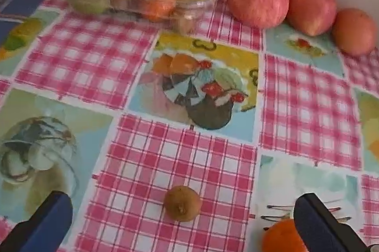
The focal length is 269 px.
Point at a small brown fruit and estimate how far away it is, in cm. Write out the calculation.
Pixel: (181, 203)
Endpoints: (163, 200), (201, 207)
Span in the image = sqrt((201 - 163)**2 + (207 - 200)**2) = 39 px
Physical span ~ 2.7 cm
Distance = focal length * physical span / span in the image = 269 * 2.7 / 39 = 18.6 cm
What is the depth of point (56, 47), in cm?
25.8
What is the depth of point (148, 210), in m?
0.190
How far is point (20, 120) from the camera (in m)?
0.212
